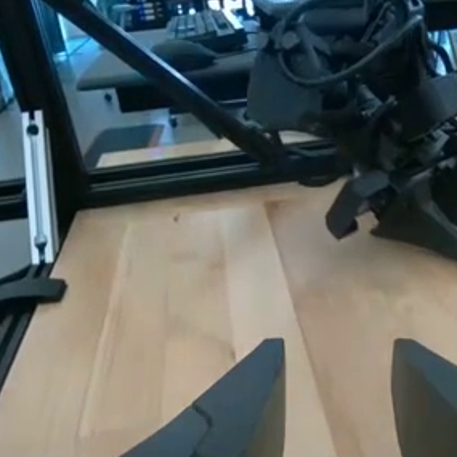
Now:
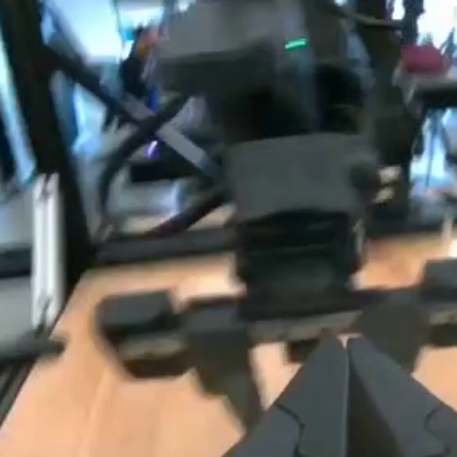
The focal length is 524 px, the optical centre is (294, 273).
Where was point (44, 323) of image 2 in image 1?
[42, 262]
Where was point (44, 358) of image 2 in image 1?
[43, 306]
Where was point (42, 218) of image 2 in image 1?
[31, 156]
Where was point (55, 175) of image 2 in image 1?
[39, 112]
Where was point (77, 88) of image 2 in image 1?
[57, 11]
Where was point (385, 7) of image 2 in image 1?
out of view
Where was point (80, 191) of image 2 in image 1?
[68, 125]
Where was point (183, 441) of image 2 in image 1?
[188, 393]
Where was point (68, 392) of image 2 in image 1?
[70, 341]
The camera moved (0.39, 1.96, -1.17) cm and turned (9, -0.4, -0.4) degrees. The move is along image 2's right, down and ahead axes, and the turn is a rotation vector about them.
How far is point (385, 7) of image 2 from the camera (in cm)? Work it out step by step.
In image 1: out of view, so can't triangulate
Estimated depth ~ 48.4 cm
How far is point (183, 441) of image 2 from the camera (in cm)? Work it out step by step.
In image 1: (188, 393)
Lens distortion: small
Corrected for the turn = (188, 393) rotated by (-9, 0.4, 0.4) degrees = (185, 483)
Shift in y = 483 - 441 = 42 px
Pixels from centre = 483 - 273 = 210 px
Depth = (focal length * move down - pixels from centre * move ahead) / shift = (524 * 1.96 - 210 * (-1.17)) / 42 = (1027.04 - (-245.7)) / 42 = 1272.74 / 42 = 30.3 cm
